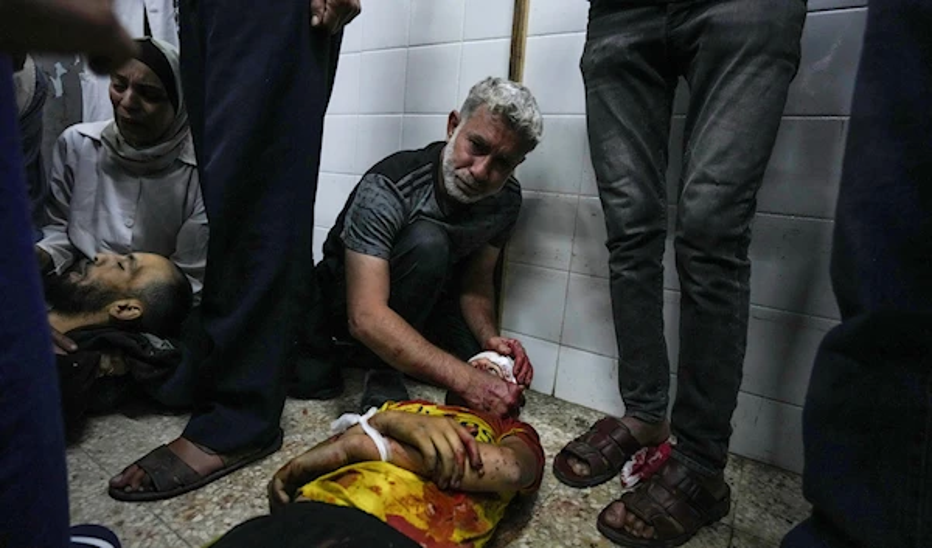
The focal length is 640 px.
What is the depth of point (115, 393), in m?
1.238
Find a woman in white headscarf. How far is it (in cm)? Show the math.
Position in the image: (129, 176)
Edges: (111, 250), (163, 42)
Size in pixels = sqrt((163 - 111)**2 + (250 - 42)**2) = 214 px
Actual size ~ 49.6 cm
Depth = focal length * actual size / size in pixels = 640 * 49.6 / 214 = 148.3 cm
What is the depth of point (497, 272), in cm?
157.9
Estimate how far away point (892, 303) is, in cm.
61.5
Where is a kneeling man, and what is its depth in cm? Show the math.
Position in the image: (427, 261)
Edges: (362, 407), (502, 81)
Size in pixels = sqrt((502 - 362)**2 + (407 - 81)**2) = 355 px
Actual size ~ 75.5 cm
Depth = focal length * actual size / size in pixels = 640 * 75.5 / 355 = 136.1 cm
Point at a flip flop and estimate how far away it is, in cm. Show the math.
Position in the image: (184, 475)
Edges: (107, 491), (280, 447)
Size in pixels = sqrt((280 - 107)**2 + (491 - 447)**2) = 179 px
Actual size ~ 28.5 cm
Depth = focal length * actual size / size in pixels = 640 * 28.5 / 179 = 101.9 cm
